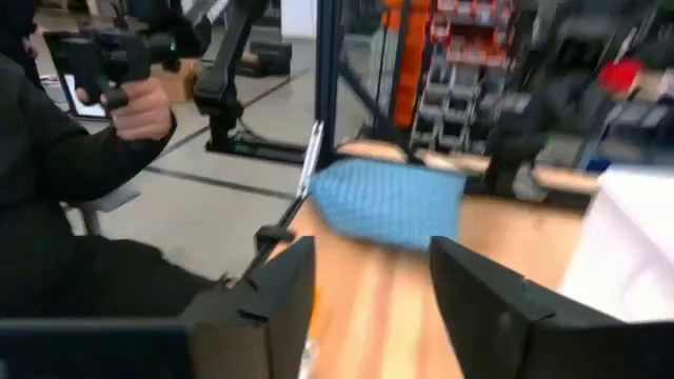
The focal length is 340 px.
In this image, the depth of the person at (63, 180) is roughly 52.0 cm.
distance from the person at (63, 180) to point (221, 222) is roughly 133.5 cm
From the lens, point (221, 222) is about 182.6 cm away.
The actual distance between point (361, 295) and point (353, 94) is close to 37.2 cm.
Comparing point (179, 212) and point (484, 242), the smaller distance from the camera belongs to point (484, 242).
